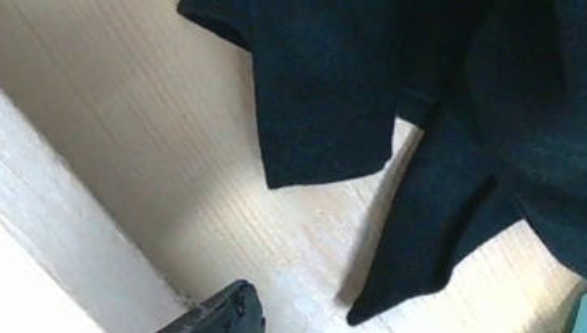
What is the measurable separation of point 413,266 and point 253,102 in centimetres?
7.0

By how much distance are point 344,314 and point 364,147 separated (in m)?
0.057

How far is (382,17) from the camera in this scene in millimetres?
205

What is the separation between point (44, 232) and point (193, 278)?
0.065 metres

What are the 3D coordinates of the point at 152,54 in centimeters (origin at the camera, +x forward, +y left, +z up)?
(19.8, 3.6, 2.9)

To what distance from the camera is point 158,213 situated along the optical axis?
0.199 metres

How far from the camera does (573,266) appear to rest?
176 mm

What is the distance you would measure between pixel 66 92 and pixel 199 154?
37mm

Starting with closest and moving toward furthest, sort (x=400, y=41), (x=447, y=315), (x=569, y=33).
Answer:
(x=569, y=33) < (x=400, y=41) < (x=447, y=315)

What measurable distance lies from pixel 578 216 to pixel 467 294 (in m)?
0.088

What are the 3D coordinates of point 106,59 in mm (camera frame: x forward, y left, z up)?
(193, 46, 27)

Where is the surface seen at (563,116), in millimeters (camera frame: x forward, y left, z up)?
(127, -51, 10)

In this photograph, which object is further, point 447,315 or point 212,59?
point 447,315

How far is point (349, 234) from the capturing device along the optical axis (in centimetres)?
22.3

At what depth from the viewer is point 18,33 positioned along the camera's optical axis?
185mm

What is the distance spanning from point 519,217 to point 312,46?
9.9 cm

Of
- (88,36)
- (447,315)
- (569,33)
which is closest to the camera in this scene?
(569,33)

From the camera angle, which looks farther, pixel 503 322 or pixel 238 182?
pixel 503 322

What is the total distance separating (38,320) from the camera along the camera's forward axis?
18.6cm

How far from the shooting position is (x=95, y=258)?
14.7 centimetres

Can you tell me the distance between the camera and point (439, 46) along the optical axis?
8.96 inches

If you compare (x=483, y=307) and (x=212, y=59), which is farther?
(x=483, y=307)

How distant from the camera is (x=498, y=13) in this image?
167 millimetres
